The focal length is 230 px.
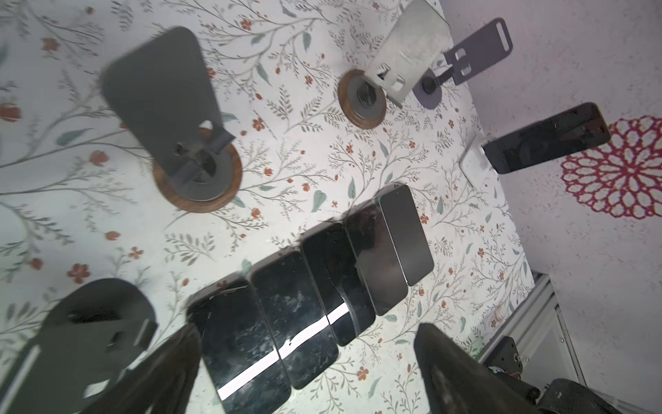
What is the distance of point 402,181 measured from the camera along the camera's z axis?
0.400m

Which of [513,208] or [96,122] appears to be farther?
[513,208]

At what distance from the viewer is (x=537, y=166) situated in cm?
50.8

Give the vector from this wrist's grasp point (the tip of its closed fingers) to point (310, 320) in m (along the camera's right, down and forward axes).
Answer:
(0.000, 0.088, 0.202)

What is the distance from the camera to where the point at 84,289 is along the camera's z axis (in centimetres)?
21.8

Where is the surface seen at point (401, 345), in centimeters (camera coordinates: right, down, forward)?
(13.9, 20.4, 35.7)

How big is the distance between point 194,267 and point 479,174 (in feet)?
1.798

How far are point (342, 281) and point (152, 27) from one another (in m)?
0.375

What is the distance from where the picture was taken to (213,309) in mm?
254

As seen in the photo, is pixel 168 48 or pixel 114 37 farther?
pixel 114 37

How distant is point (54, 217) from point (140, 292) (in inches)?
3.93

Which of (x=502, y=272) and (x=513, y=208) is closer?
(x=502, y=272)

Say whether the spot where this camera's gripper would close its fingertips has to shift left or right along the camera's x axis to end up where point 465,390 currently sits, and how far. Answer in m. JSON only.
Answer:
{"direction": "right", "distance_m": 0.049}

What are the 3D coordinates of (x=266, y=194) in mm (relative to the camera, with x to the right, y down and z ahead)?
(-59, -12, 301)

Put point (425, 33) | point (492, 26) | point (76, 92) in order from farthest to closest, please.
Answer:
point (492, 26)
point (425, 33)
point (76, 92)

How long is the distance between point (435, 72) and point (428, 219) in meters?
0.290

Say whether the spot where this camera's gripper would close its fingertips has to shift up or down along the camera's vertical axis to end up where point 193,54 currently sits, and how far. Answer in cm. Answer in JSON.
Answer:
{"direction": "up", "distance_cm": 14.5}

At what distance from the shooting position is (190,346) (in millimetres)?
80

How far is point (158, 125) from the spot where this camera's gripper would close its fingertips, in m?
0.165

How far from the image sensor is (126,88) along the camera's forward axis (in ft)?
0.438

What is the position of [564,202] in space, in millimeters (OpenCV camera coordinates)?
(538, -4, 491)

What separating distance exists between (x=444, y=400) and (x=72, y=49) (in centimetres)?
39.5

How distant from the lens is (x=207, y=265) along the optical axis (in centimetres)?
26.4

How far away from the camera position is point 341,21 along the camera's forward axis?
38.8 cm

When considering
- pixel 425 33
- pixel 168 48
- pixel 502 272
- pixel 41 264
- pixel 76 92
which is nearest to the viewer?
pixel 168 48

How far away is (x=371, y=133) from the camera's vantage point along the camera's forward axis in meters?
0.385

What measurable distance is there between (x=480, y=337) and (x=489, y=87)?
507 mm
